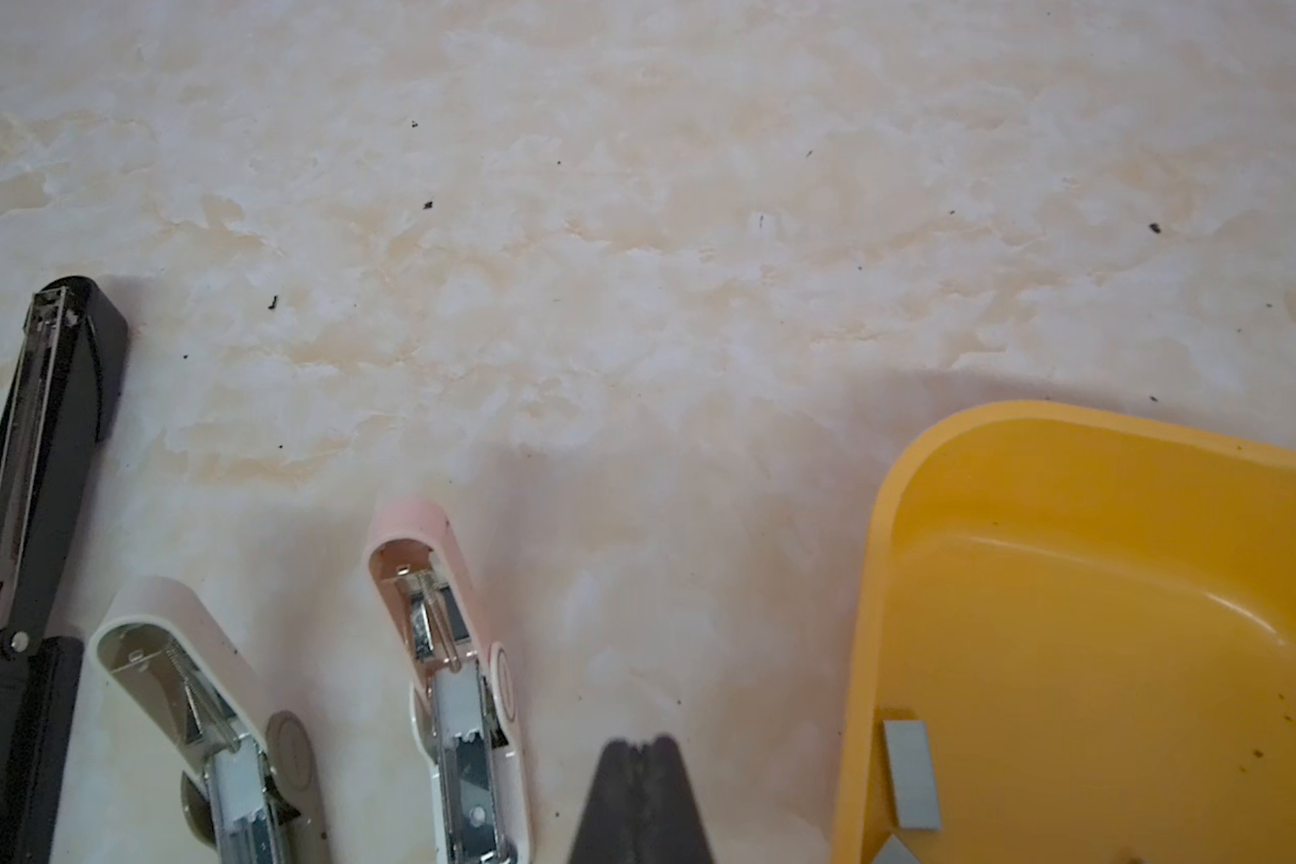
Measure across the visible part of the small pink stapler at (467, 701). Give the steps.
Physical span: about 3.1 cm
Edges: (410, 715), (513, 691)
Span in the image = sqrt((513 - 410)^2 + (715 - 691)^2) = 106 px
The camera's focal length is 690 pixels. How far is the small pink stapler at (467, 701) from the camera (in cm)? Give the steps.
Distance = focal length * physical span / span in the image = 690 * 3.1 / 106 = 20.2 cm
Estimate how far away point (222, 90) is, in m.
0.385
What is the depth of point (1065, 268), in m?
0.297
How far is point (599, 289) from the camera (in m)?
0.304
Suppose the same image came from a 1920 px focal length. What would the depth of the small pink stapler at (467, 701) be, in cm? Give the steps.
Distance = focal length * physical span / span in the image = 1920 * 3.1 / 106 = 56.2 cm
